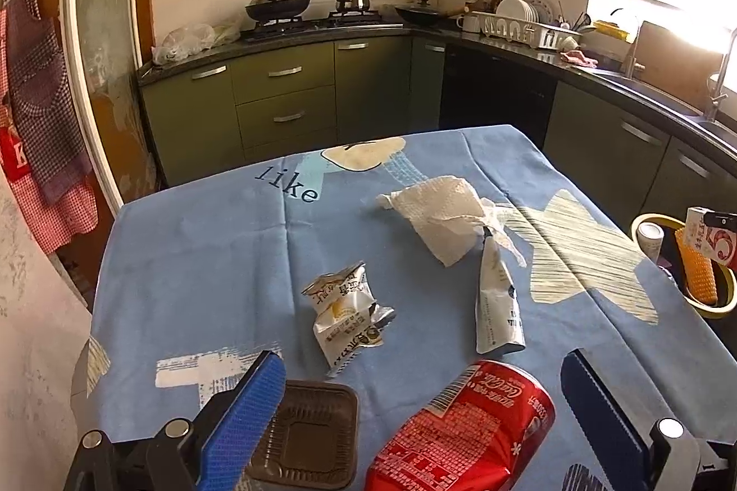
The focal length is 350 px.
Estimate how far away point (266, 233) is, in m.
0.339
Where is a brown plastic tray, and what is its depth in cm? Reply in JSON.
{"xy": [310, 445], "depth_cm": 19.3}
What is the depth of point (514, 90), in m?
1.056
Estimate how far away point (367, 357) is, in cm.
24.9
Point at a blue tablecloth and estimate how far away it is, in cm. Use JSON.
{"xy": [198, 240], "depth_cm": 32.0}
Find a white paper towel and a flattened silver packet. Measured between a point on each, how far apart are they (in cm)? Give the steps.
White paper towel: pixel (450, 214), depth ~ 31.8 cm
Flattened silver packet: pixel (498, 307), depth ~ 26.5 cm
Difference in the image plane ~ 8.6 cm
Depth difference = 31.8 - 26.5 = 5.3 cm
Total distance = sqrt(difference in the image plane**2 + depth difference**2) = sqrt(8.6**2 + 5.3**2) = 10.1 cm
